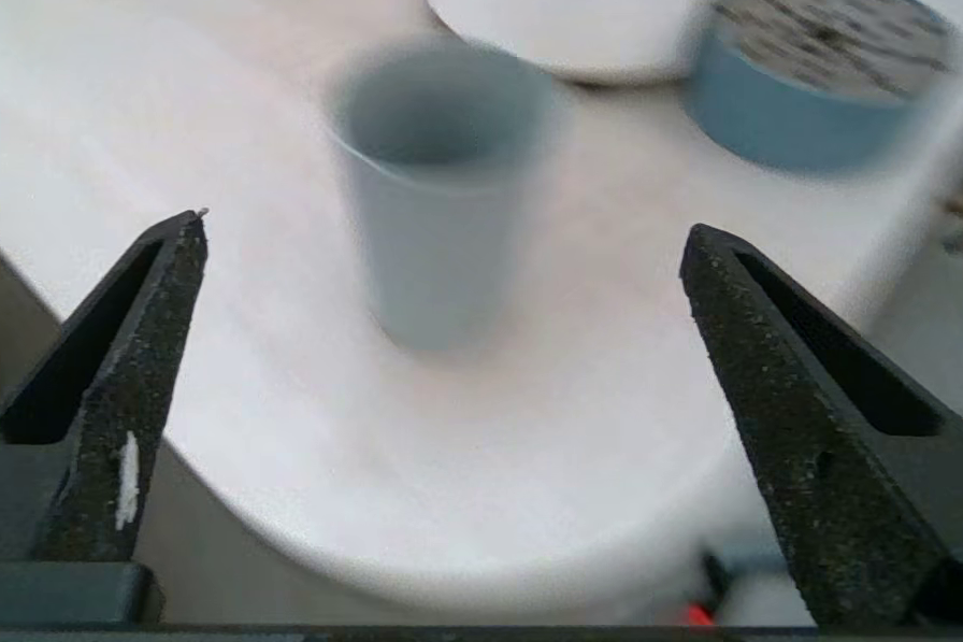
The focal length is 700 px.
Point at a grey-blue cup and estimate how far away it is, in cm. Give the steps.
Pixel: (444, 108)
Edge pixels: (383, 329), (461, 42)
Span in the image = √((461 − 383)² + (329 − 42)²) = 297 px
Actual span ≈ 12.4 cm
Depth = focal length × actual span / span in the image = 700 × 12.4 / 297 = 29.2 cm
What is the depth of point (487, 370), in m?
0.303
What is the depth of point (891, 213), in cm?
35.6
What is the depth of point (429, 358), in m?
0.309
